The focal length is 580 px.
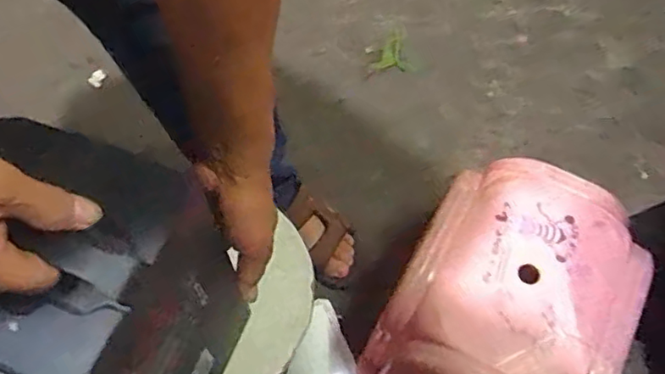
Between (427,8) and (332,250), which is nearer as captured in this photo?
(332,250)

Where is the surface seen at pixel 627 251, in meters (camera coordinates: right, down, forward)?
(0.360, 0.079, 0.742)

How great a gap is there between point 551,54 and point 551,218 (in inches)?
22.79

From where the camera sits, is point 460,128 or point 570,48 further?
point 570,48

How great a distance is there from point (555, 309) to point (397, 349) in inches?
7.42

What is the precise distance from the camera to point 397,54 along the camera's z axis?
45.48 inches

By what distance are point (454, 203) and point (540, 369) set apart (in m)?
0.22

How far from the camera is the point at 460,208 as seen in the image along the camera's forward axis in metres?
0.77

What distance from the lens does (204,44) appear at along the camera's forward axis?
1.206 ft

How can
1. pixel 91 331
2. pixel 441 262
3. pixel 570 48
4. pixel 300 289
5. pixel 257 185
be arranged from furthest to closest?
1. pixel 570 48
2. pixel 441 262
3. pixel 300 289
4. pixel 257 185
5. pixel 91 331

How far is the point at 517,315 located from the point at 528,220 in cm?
13.0

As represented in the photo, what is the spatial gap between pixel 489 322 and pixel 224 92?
1.480ft

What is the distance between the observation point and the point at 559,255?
73.0cm

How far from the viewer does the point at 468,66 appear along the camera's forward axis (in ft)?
3.79

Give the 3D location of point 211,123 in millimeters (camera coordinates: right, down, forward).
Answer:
(-86, -45, 412)

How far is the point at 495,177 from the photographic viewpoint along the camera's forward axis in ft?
2.57

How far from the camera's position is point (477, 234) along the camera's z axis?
74.1 cm

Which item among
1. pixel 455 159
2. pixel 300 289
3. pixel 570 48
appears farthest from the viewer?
pixel 570 48

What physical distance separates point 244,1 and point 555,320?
0.53 metres

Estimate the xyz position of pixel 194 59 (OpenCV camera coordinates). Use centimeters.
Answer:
(-9.2, -8.5, 38.5)

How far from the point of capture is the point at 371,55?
116.3 centimetres

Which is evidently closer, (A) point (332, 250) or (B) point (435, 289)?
(B) point (435, 289)

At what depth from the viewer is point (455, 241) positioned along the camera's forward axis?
0.75 m
